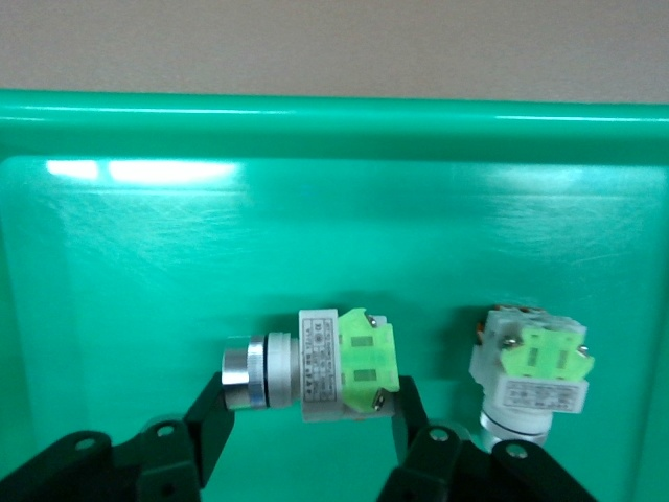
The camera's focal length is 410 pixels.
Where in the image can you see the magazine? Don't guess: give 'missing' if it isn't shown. missing
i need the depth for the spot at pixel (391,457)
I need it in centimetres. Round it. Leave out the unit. 20
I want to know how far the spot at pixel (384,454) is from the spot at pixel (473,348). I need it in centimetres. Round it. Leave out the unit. 7
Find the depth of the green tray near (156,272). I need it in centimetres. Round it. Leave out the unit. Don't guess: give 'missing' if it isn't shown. 17
